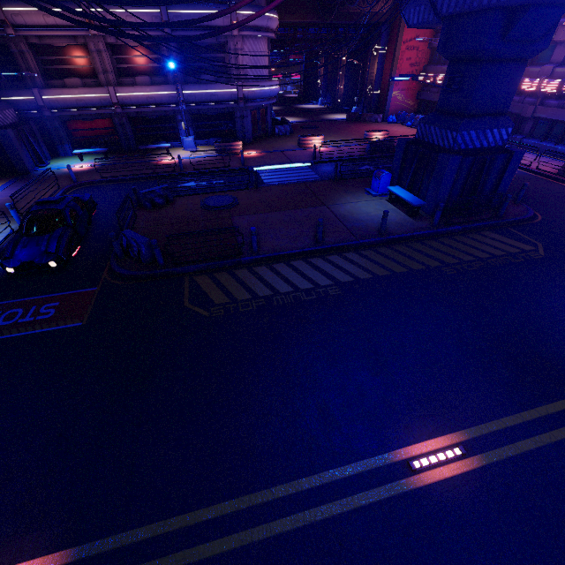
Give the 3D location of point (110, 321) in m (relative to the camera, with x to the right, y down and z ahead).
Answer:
(-5.27, 1.20, 8.66)

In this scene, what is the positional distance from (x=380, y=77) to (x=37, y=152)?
35.6 m

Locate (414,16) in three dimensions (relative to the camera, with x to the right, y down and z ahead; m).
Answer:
(6.80, -13.72, 14.56)

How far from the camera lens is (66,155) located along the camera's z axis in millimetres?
23891

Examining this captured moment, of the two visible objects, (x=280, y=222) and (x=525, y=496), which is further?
(x=280, y=222)

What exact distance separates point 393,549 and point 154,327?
7456mm

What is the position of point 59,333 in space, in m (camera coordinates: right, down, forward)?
(-6.57, 1.50, 8.33)

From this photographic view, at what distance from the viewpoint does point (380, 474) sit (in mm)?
5367

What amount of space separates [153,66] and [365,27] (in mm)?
26565

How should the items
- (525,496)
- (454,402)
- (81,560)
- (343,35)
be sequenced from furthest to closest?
(343,35) → (454,402) → (525,496) → (81,560)

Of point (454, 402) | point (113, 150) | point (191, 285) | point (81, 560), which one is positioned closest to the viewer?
point (81, 560)

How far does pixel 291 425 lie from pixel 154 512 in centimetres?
286

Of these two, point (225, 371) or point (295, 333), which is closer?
point (225, 371)

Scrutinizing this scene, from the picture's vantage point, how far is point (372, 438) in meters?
5.89

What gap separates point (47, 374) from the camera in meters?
7.21

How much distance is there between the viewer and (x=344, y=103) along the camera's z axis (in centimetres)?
4238

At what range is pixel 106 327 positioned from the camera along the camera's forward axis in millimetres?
8469

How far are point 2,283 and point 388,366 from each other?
13.4 m

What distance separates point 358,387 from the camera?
22.3ft

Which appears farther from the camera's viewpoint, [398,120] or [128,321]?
[398,120]

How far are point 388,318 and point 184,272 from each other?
7.37 meters

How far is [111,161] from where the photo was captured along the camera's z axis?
72.8ft

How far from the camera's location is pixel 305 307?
9039mm
